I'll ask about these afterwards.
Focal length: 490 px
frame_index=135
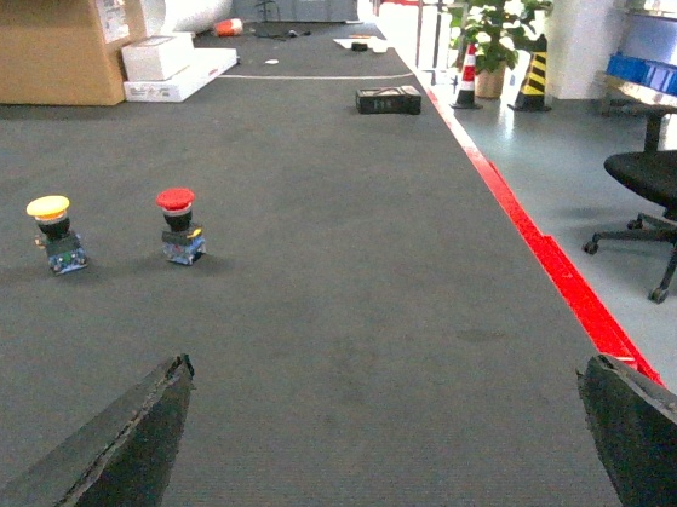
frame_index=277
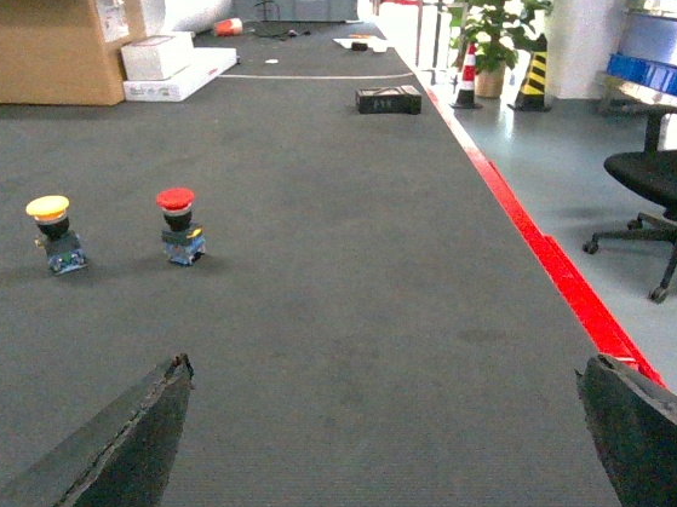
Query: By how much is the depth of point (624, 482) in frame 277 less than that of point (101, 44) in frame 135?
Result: 99.5cm.
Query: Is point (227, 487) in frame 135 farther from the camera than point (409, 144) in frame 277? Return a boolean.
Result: False
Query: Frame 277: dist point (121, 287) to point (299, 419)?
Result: About 26.0cm.
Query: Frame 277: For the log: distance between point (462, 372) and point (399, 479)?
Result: About 11.7cm.
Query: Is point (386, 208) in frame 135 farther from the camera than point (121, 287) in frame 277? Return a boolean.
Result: True
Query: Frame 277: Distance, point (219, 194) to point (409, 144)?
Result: About 39.5cm.
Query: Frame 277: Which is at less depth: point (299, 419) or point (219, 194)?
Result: Point (299, 419).
